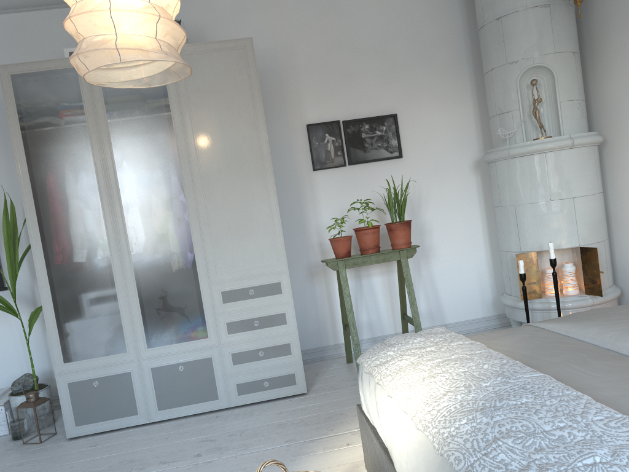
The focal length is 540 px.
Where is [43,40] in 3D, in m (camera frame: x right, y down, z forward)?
(-1.87, -1.41, 3.76)

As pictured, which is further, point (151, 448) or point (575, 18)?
point (575, 18)

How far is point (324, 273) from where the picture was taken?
409 cm

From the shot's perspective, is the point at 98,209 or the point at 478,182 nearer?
the point at 478,182

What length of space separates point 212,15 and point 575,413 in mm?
3616

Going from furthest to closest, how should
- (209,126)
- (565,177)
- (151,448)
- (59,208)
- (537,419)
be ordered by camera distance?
(59,208), (565,177), (209,126), (151,448), (537,419)

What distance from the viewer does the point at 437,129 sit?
13.6 ft

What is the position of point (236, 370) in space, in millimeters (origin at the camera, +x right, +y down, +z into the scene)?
(-474, 755, 3294)

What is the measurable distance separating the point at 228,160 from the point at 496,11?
203 cm

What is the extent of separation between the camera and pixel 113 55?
1451mm

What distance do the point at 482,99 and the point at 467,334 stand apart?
180 cm

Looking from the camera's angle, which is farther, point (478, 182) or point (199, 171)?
point (478, 182)

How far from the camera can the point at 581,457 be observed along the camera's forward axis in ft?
3.29

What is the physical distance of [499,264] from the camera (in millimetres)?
4263

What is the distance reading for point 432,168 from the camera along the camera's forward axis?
4156 millimetres

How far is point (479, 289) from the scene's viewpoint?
425cm

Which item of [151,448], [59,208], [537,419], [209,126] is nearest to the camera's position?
[537,419]

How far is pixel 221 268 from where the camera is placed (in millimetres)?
3257

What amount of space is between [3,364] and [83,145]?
293cm

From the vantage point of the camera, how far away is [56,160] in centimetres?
599

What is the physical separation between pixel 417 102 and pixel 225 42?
160 centimetres

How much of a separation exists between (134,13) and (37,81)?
5.52 metres

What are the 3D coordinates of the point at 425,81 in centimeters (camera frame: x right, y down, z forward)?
(84, -124, 412)
